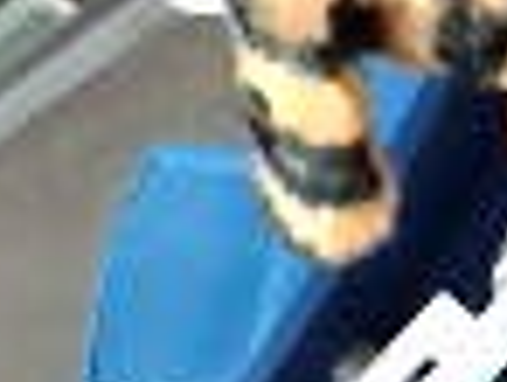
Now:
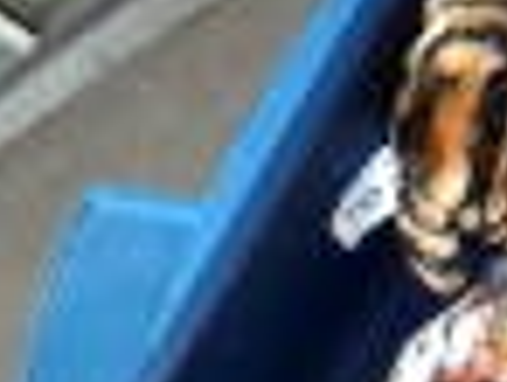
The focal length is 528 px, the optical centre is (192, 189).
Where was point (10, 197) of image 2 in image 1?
[47, 160]
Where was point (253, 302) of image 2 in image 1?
[413, 191]
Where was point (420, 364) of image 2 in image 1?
out of view
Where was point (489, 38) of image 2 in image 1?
moved
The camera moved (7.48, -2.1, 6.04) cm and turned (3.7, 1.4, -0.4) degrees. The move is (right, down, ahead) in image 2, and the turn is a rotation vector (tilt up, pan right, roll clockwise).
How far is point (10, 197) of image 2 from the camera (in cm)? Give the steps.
Match in image 1: (47, 160)
Lens distortion: too large to triangulate
Estimated depth ≈ 186.3 cm
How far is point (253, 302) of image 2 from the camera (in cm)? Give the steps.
Match in image 1: (413, 191)
Lens distortion: too large to triangulate
Estimated depth ≈ 17.2 cm
